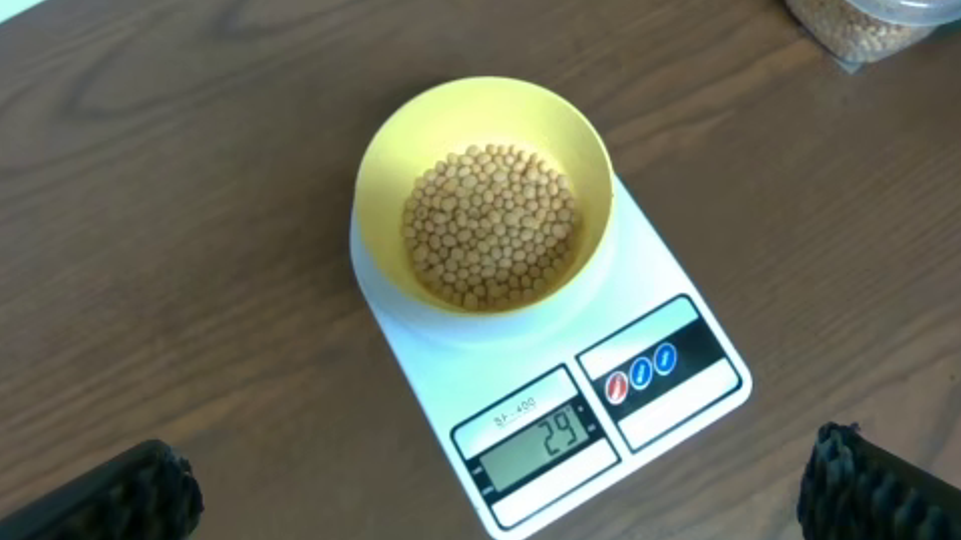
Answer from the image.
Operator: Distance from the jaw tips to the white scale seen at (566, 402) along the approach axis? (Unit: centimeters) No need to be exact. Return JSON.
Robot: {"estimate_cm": 19}
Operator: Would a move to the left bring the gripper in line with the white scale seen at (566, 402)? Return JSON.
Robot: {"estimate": false}
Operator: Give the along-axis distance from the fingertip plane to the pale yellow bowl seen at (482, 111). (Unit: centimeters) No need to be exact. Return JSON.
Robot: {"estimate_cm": 26}
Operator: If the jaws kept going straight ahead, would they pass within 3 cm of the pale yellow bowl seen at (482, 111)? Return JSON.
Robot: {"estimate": true}
